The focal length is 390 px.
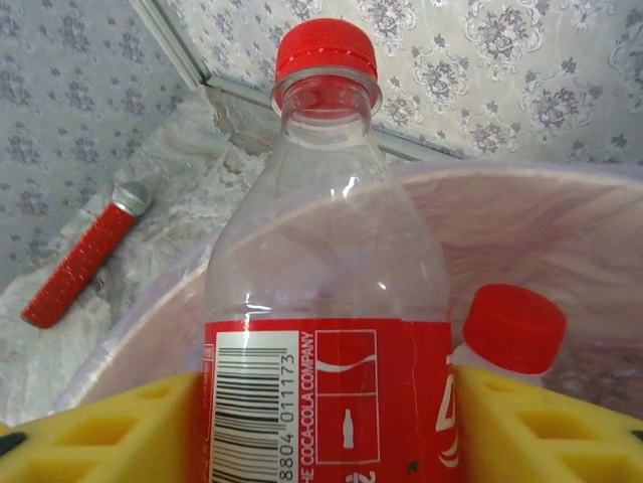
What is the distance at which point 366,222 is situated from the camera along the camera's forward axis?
0.274 feet

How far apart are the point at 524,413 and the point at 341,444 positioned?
3.3 cm

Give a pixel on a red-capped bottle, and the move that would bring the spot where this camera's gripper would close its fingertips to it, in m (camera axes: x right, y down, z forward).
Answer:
[322,252], offset (-0.001, -0.033, -0.013)

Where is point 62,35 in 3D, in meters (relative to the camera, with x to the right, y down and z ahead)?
(-0.372, -0.295, 0.556)

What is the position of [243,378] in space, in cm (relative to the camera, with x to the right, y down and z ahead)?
(-1.5, 2.6, 7.5)

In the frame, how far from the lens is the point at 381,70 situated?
45.6cm

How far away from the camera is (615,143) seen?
35.1 cm

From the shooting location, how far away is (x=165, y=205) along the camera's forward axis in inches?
22.69

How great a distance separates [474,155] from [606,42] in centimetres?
19.3

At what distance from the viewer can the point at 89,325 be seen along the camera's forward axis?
1.674ft

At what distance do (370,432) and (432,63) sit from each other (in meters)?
0.413

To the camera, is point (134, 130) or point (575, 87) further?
point (134, 130)

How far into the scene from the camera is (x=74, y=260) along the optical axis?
521 millimetres

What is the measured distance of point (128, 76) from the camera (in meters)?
0.650

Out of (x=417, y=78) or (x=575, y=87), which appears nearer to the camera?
(x=575, y=87)

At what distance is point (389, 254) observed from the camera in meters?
0.082

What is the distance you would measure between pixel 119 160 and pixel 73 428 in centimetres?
72.9

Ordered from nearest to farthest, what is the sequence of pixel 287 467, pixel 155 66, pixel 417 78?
pixel 287 467, pixel 417 78, pixel 155 66
